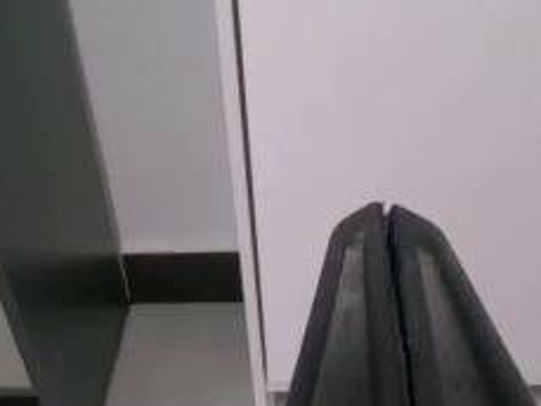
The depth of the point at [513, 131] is 18.8 in.
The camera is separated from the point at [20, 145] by 23.1 in.
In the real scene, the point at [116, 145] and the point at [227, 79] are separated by 13.8 in, point to point.
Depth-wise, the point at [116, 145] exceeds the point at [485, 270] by 9.9 in.
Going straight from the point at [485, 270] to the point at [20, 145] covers 13.6 in.
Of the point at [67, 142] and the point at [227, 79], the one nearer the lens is the point at [227, 79].
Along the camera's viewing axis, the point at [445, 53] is 17.7 in out.
